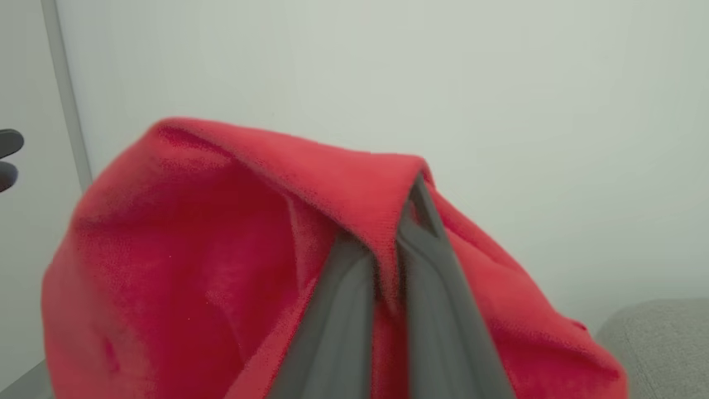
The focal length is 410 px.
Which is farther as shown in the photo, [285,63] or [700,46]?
[285,63]

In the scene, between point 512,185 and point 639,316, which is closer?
point 639,316

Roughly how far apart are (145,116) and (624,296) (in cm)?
96.2

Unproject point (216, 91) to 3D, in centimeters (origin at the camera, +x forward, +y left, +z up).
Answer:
(78.5, 26.0, 20.4)

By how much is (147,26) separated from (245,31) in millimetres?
217

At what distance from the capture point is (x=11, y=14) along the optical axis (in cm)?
78.1

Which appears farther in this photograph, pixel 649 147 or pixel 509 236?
pixel 509 236

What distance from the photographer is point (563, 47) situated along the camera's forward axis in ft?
1.85

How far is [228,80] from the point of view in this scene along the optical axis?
2.520ft

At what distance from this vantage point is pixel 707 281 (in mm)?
603

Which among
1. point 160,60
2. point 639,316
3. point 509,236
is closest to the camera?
point 639,316

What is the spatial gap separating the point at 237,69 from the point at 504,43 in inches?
18.20

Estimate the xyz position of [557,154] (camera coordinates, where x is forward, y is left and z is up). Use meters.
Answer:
(0.616, -0.312, 0.069)

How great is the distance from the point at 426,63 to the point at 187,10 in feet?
1.47

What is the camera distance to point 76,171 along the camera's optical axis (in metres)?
0.92

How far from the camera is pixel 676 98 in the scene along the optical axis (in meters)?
0.54

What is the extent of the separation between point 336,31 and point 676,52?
0.49 m

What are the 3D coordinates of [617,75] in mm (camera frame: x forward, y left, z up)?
(554, -369, 173)

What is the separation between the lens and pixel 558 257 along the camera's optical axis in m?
0.67

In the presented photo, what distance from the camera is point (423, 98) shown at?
656mm

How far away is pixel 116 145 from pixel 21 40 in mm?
254

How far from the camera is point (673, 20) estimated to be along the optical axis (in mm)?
509

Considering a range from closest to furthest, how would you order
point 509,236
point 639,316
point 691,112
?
point 639,316 → point 691,112 → point 509,236
